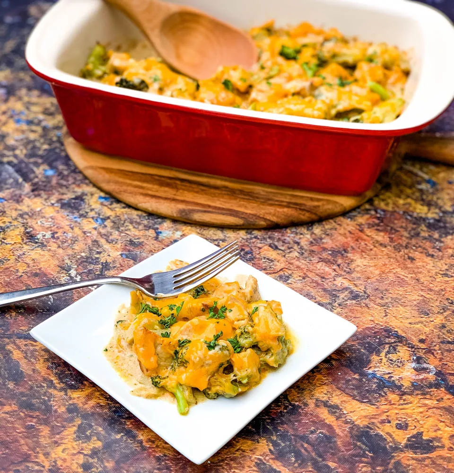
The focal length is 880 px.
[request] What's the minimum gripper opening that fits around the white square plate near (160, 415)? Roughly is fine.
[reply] 152 millimeters
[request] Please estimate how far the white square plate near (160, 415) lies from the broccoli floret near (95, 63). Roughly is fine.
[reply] 401 millimeters
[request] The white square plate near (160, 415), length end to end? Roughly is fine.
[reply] 218 millimeters
